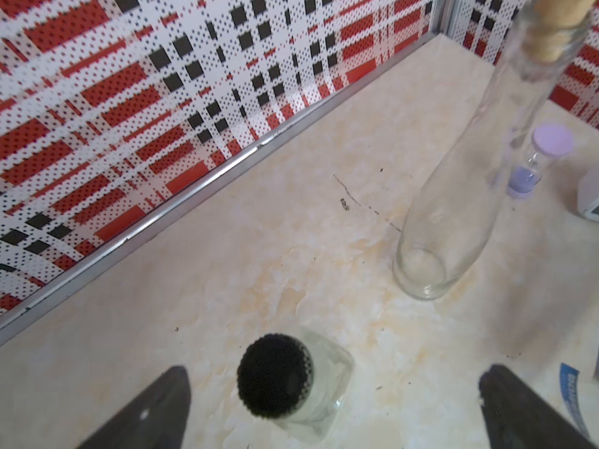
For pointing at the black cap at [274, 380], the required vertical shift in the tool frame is down.
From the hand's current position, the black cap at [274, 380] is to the left.
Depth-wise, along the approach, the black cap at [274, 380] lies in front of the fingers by 1.7 cm.
